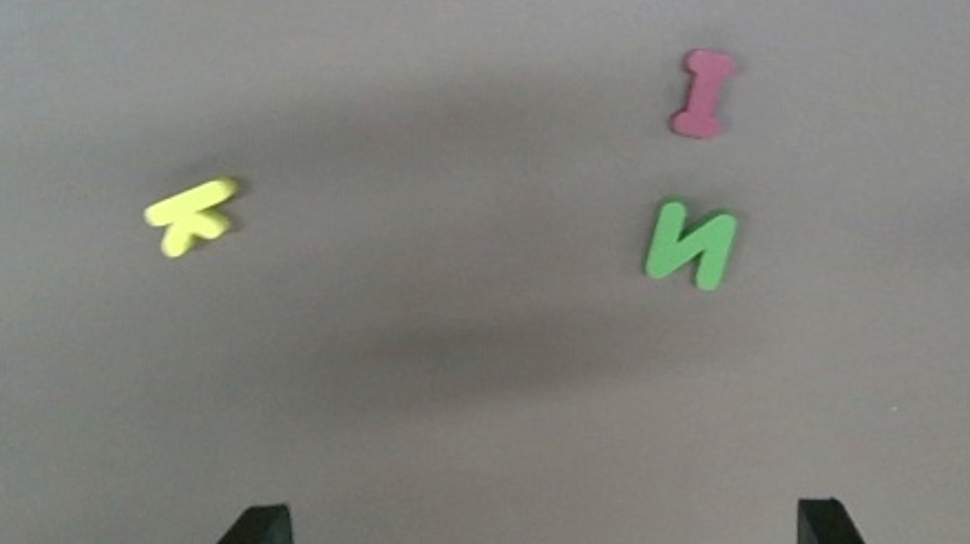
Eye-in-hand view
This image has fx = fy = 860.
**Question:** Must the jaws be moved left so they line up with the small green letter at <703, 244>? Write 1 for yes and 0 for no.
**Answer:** 0

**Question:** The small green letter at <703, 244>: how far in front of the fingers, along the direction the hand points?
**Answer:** 17.2 cm

